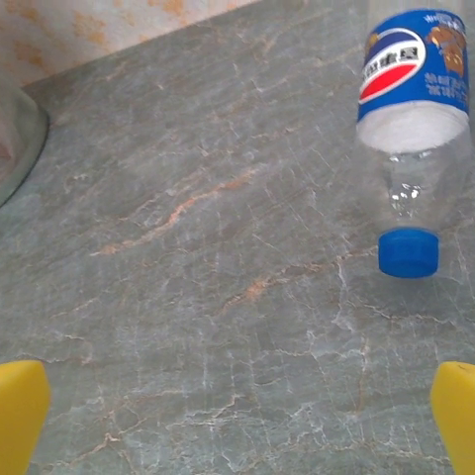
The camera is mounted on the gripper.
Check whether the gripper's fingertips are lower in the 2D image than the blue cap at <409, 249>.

Yes.

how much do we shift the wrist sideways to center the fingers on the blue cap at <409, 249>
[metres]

Right: 0.09 m.

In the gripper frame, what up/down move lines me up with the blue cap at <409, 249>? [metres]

Down: 0.02 m.

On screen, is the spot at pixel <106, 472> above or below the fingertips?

Below.

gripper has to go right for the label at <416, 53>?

Yes.

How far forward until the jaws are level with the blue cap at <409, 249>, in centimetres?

~11 cm.

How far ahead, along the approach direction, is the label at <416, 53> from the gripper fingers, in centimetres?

~19 cm.

